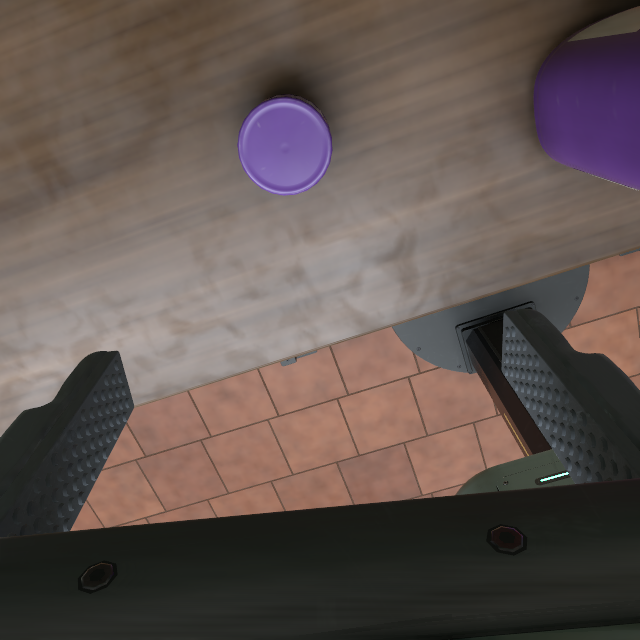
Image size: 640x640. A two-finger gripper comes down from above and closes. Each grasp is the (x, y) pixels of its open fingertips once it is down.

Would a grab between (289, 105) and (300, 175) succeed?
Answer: No

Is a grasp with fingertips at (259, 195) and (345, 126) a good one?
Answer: Yes

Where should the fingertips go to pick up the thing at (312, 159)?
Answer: [[229, 117], [343, 165]]

